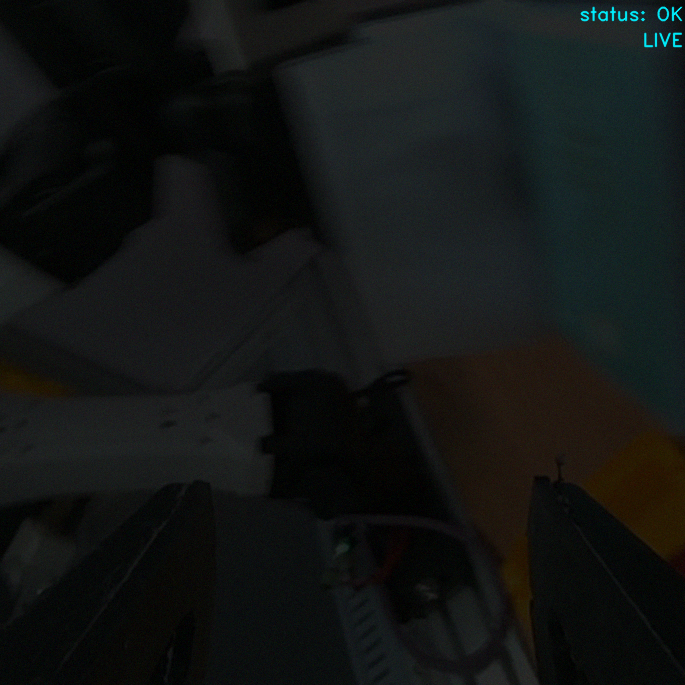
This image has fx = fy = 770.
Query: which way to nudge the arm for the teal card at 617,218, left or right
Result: right
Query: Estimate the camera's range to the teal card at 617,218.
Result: ~17.3 centimeters
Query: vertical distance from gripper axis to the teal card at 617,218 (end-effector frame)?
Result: 0.3 centimeters up
